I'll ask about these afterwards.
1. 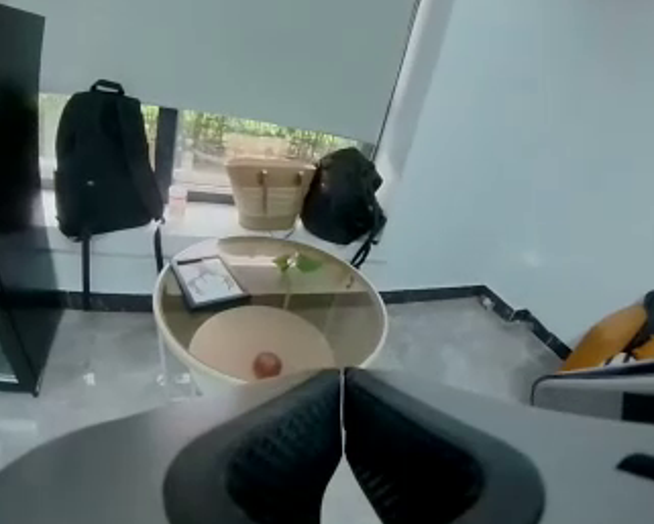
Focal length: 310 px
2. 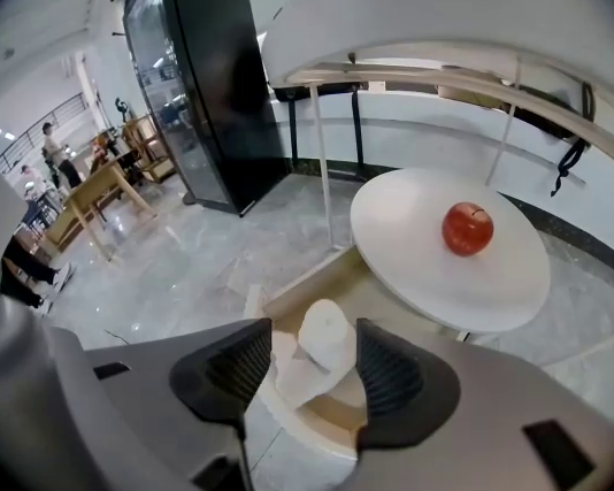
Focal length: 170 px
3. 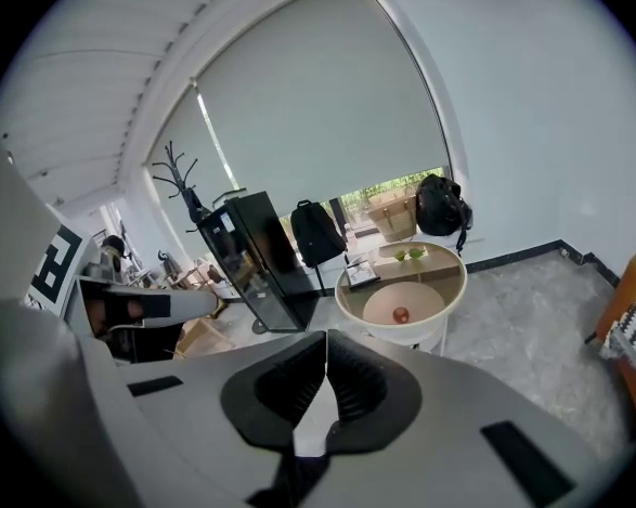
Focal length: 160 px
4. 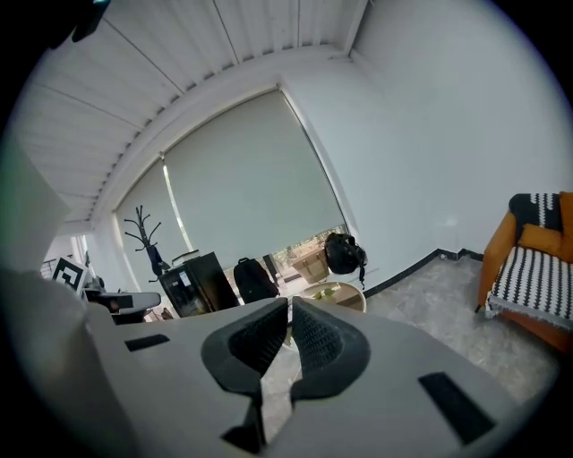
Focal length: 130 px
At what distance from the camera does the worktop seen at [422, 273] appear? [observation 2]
about 24.4 cm

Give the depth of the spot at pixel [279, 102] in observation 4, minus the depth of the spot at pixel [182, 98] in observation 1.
27.8 cm

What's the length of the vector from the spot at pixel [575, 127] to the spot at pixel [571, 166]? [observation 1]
about 23.7 cm

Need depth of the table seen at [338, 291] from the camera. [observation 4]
about 92.4 cm

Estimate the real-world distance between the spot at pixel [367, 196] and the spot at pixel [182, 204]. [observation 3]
about 241.2 cm

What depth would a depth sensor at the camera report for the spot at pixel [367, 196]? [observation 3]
about 135.6 cm

